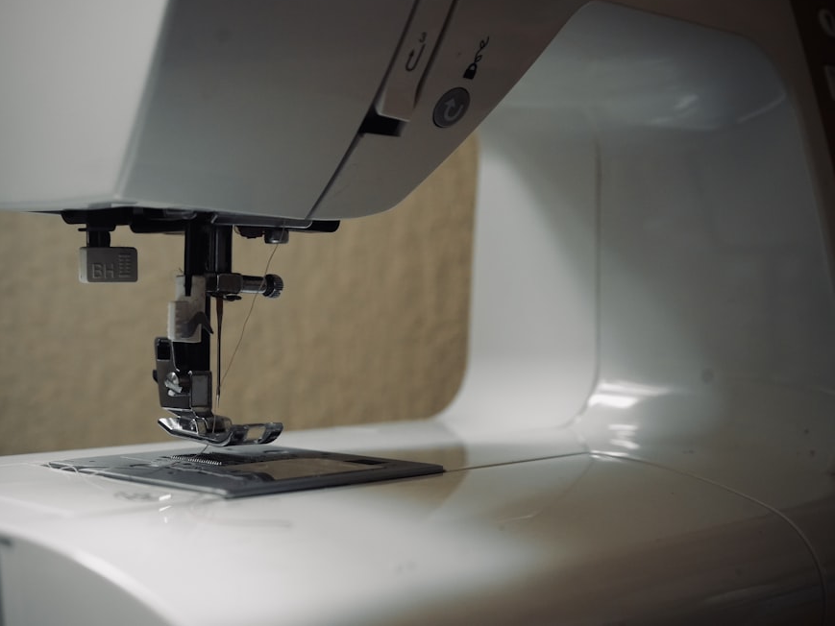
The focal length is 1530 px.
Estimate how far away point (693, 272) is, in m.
0.510
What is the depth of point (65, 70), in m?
0.353
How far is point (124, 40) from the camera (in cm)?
33.7
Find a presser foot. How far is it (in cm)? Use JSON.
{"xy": [220, 430], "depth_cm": 39.9}
